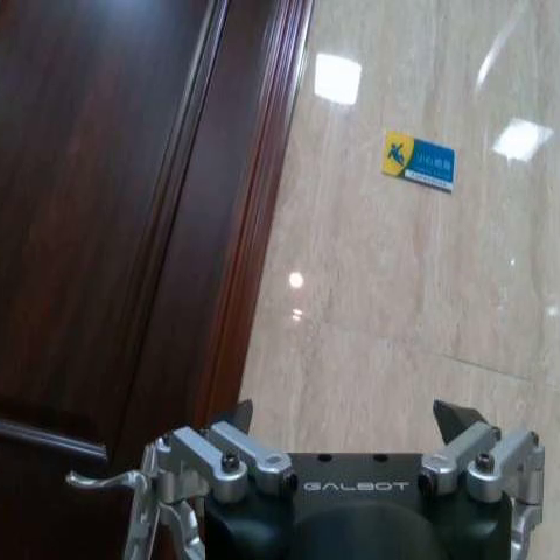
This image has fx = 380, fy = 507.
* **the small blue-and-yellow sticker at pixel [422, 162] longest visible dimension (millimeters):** 122
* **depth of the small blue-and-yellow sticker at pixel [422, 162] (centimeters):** 65
